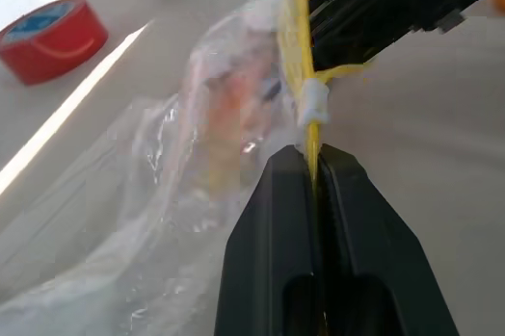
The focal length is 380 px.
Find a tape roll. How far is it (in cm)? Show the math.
Location: (49, 41)
Edges: (8, 67), (94, 12)
Apparent size = sqrt((94 - 8)**2 + (67 - 12)**2) = 102 px
Physical size ~ 10.8 cm
Distance from the camera = focal length * physical size / apparent size = 380 * 10.8 / 102 = 40.2 cm
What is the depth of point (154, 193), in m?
0.23
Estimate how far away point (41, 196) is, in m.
0.26
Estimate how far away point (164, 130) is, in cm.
26.9
